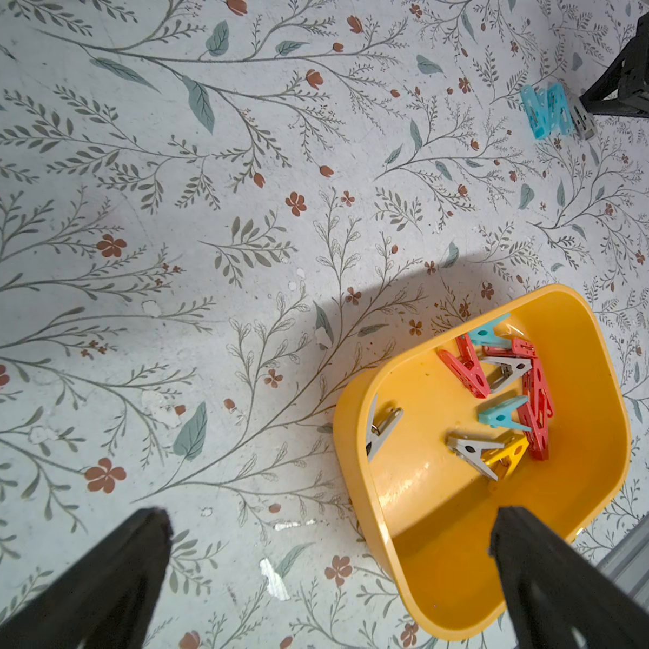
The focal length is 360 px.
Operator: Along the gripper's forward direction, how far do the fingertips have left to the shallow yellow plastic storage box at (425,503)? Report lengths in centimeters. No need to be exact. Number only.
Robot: 13
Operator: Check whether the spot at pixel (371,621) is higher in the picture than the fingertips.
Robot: no
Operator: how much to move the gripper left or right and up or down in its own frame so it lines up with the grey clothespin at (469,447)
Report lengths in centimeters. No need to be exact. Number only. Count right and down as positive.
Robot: [+10, +14]
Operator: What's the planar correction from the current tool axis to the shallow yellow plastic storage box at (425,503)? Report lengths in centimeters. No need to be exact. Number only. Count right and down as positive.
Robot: [+6, +16]
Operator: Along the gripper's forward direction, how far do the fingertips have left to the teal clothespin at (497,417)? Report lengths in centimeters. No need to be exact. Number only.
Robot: 19
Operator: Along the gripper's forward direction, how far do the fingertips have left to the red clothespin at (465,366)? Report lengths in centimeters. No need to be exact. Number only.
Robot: 21
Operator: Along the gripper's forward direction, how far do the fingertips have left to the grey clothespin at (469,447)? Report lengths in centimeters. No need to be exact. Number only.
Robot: 16
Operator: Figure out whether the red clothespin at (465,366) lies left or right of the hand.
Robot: right
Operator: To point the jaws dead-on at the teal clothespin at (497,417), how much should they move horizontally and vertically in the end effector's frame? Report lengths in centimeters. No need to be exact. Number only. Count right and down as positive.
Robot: [+13, +13]
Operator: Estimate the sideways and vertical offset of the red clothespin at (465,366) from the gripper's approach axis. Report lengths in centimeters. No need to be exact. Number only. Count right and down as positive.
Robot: [+10, +9]
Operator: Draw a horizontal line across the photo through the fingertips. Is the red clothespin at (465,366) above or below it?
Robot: above
